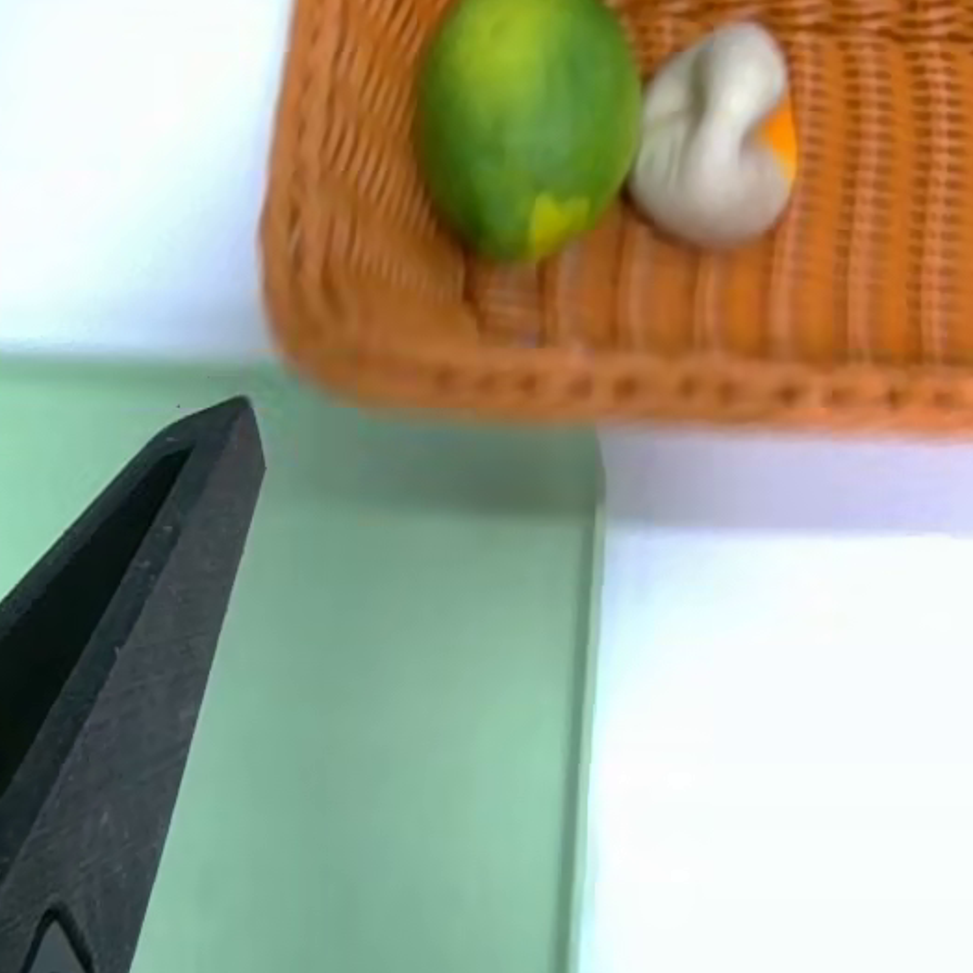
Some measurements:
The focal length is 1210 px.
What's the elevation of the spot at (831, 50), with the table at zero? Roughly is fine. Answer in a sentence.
Its height is 2 centimetres.
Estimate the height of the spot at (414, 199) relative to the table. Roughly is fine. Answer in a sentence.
Its height is 4 centimetres.
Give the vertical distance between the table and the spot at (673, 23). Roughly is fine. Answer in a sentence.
Its height is 2 centimetres.
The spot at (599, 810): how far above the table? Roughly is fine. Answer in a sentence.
Its height is 0 centimetres.
